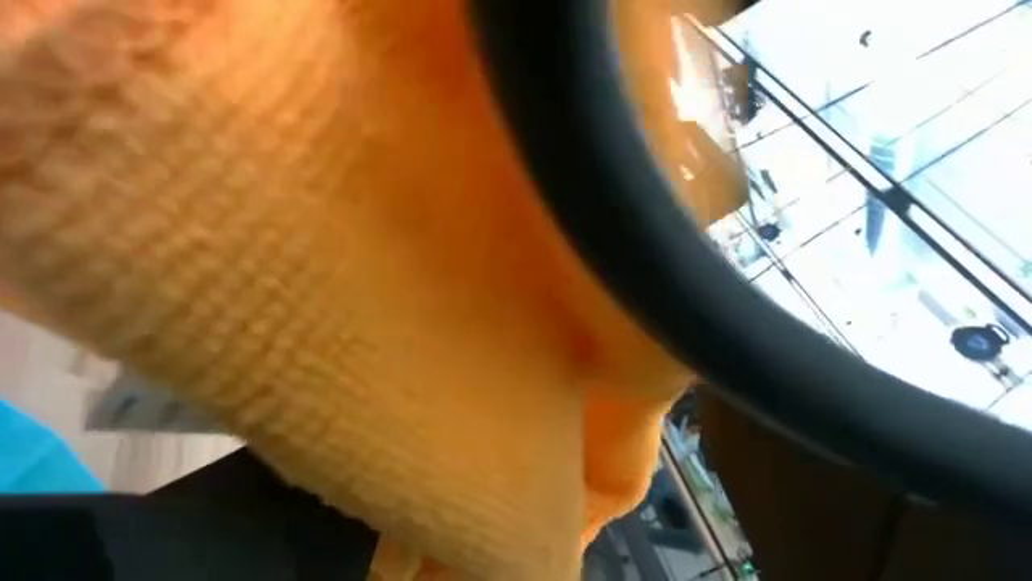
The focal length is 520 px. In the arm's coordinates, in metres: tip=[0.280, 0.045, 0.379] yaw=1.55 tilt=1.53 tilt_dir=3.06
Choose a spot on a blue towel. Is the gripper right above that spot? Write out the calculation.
Blue towel: at (41, 467)
Going straight down, the gripper lands: below the image
Error right in the image ≈ -0.043 m
Error up in the image ≈ 0.179 m
Image right, in the arm's axes = (cos(yaw), sin(yaw)) = (cos(1.55), sin(1.55)) = (0.021, 1.000)
Image up, in the arm's axes = (-sin(yaw), cos(yaw)) = (-1.000, 0.021)
Move = error right × image right + error up × image up = -0.043 × (0.021, 1.000) + 0.179 × (-1.000, 0.021) = (-0.180, -0.039) m
Target = tip + move = (0.280, 0.045) + (-0.180, -0.039) = (0.100, 0.006) m
Distance to move = √((-0.180)² + (-0.039)²) = 0.184 m
Lined up (within 0.02 m)? 0.184 ≥ 0.02, so no
